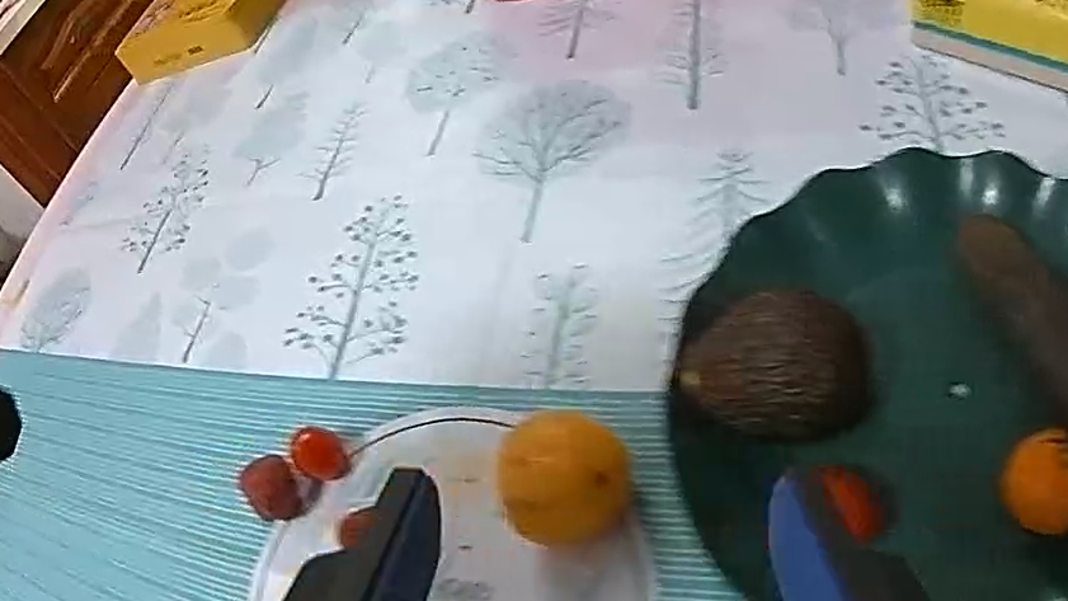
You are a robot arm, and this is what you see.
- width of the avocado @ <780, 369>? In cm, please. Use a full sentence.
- To fit around the avocado @ <780, 369>, the fingers should spread 7.3 centimetres.
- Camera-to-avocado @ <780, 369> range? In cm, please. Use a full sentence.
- The image puts the avocado @ <780, 369> at a depth of 27.0 centimetres.
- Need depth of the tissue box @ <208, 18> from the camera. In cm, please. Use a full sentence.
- The camera depth at the tissue box @ <208, 18> is 63.2 centimetres.
